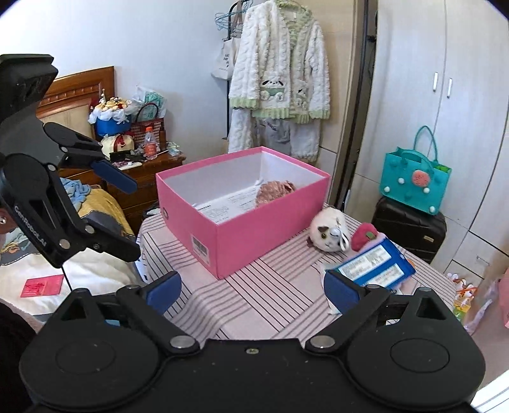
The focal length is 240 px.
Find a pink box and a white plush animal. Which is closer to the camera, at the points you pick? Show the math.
Pink box: at (232, 233), depth: about 31.2 cm
White plush animal: at (329, 234), depth: about 37.6 cm
Depths: 31.2 < 37.6
Closer to the camera: pink box
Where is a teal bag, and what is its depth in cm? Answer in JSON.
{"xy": [416, 181], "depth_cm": 74.8}
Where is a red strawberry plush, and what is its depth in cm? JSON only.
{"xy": [366, 233], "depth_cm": 39.6}
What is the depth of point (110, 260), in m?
0.638
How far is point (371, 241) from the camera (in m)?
0.375
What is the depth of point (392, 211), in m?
0.846
